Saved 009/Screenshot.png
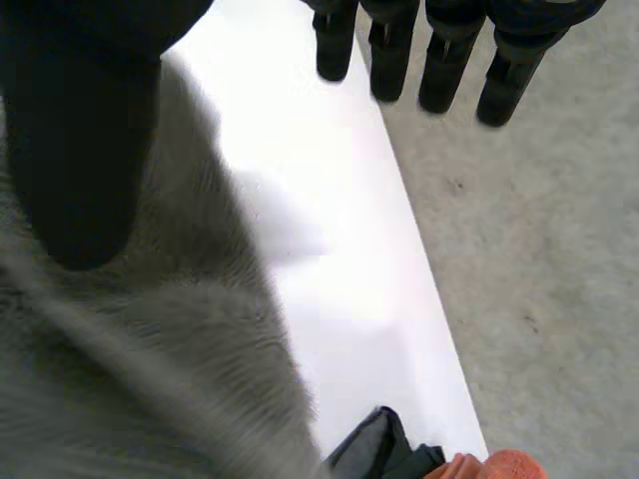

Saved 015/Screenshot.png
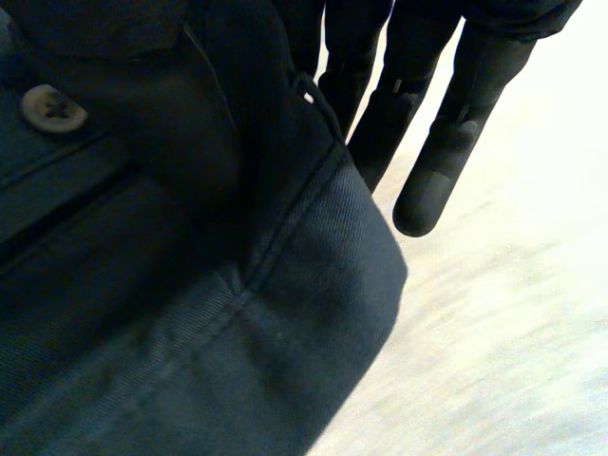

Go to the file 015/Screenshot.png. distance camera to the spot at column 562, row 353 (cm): 52.8
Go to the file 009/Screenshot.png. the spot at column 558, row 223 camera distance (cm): 49.9
